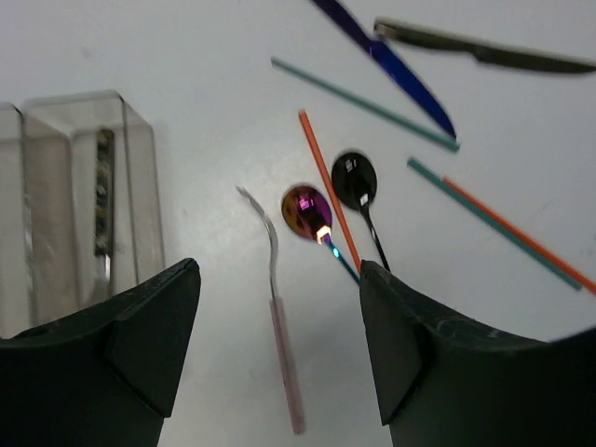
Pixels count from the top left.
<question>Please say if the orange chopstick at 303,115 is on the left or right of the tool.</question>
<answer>right</answer>
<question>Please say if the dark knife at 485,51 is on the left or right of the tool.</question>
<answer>right</answer>
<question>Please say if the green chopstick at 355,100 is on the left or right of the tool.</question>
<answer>right</answer>
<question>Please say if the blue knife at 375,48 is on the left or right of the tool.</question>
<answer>right</answer>
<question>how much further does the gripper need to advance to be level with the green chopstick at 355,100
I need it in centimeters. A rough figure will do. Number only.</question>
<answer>22</answer>
